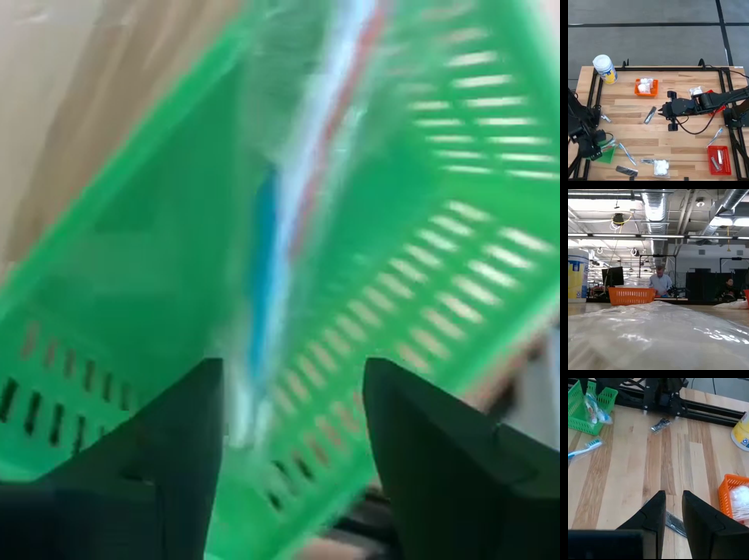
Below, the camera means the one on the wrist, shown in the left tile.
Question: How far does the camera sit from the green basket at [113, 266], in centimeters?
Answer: 15.3cm.

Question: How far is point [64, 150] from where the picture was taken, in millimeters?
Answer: 138mm.

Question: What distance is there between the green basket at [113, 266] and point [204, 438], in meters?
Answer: 0.091m.

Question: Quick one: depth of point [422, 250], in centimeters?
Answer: 17.3cm.

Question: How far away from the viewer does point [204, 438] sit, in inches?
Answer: 3.0in.

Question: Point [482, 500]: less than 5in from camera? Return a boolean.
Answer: True

